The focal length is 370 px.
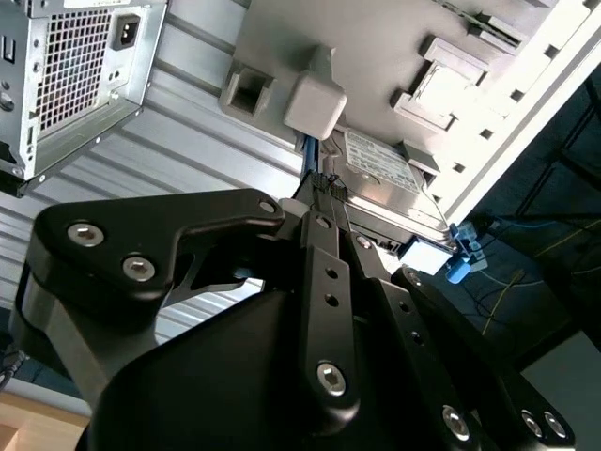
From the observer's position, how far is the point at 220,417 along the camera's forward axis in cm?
5.7

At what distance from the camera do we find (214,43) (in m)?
0.318

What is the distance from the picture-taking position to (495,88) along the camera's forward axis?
0.322m

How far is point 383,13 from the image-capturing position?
0.292m

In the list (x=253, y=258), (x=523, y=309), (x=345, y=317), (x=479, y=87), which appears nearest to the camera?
(x=345, y=317)

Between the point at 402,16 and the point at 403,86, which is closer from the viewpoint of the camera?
the point at 402,16

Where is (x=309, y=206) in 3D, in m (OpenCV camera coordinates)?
(0.004, -0.007, 0.146)

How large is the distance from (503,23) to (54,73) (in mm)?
306

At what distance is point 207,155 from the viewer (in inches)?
14.75

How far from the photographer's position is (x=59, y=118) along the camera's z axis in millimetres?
246

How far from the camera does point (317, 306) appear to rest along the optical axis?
0.080 meters

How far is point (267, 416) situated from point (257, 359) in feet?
0.038

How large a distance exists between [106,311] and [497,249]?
150.4cm

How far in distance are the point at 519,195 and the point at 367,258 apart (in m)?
1.358

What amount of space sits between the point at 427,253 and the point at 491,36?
17.8cm

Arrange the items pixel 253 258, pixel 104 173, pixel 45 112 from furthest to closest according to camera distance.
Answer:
pixel 104 173 > pixel 45 112 > pixel 253 258

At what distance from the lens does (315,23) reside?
300 millimetres

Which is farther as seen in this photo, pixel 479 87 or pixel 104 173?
pixel 104 173

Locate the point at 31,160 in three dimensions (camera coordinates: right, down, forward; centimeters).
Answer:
(-15.0, -3.5, 20.5)

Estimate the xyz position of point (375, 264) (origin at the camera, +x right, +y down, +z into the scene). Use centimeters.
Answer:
(2.5, 1.3, 12.0)

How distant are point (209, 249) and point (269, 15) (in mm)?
267

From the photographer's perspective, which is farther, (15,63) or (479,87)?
(479,87)

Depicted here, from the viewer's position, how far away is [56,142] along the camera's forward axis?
242 millimetres
